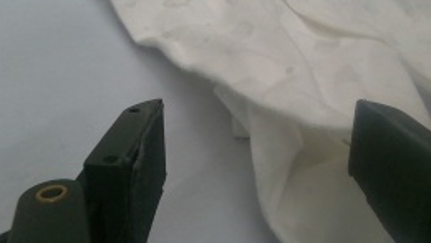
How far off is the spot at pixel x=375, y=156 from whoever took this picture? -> Approx. 90 mm.
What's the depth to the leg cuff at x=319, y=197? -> Approx. 136 mm.
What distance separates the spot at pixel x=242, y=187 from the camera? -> Approx. 161 mm.
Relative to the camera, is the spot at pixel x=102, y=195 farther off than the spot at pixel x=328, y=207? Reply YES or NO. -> NO.
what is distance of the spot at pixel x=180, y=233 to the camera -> Approx. 143 mm.
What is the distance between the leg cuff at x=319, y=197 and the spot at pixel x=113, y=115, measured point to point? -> Approx. 93 mm.
